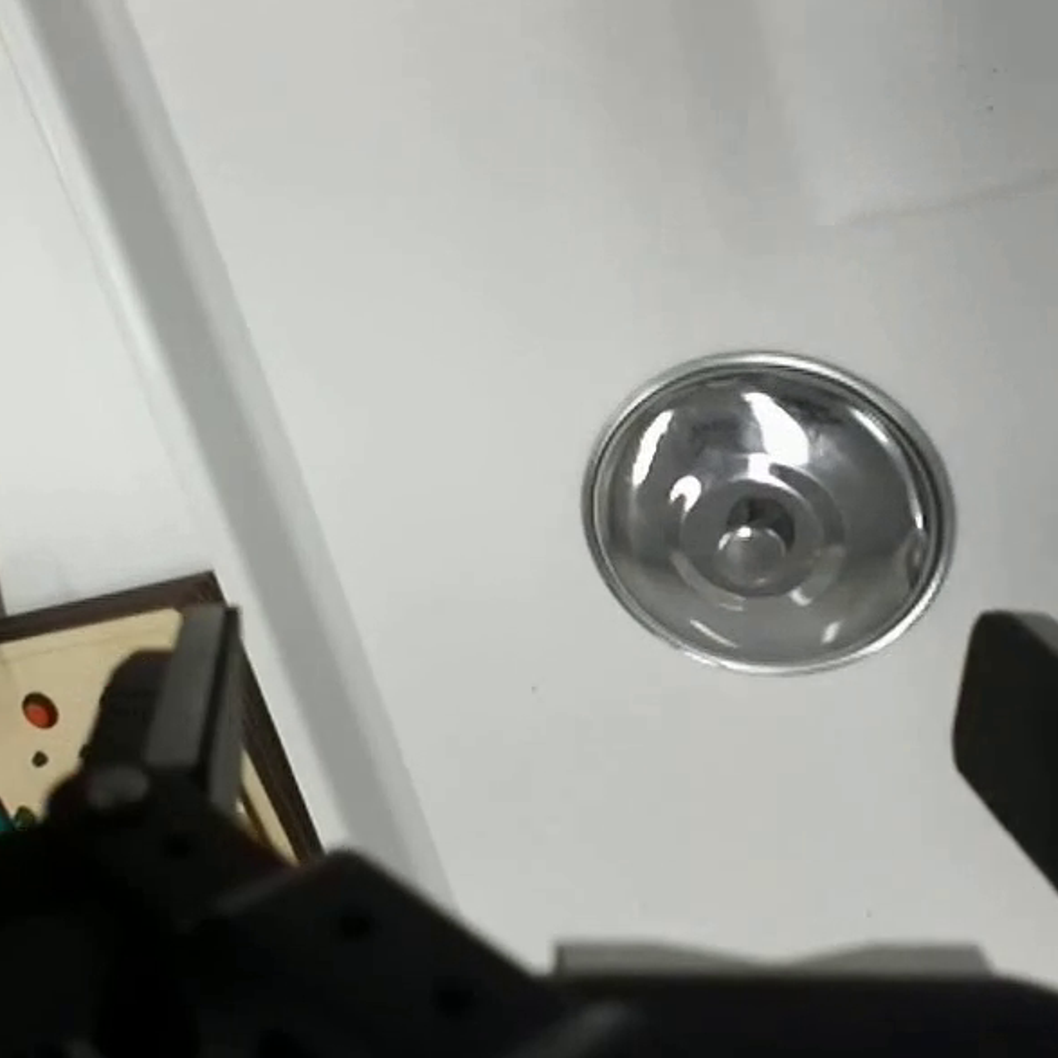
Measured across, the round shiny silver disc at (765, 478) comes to 9.2 cm.
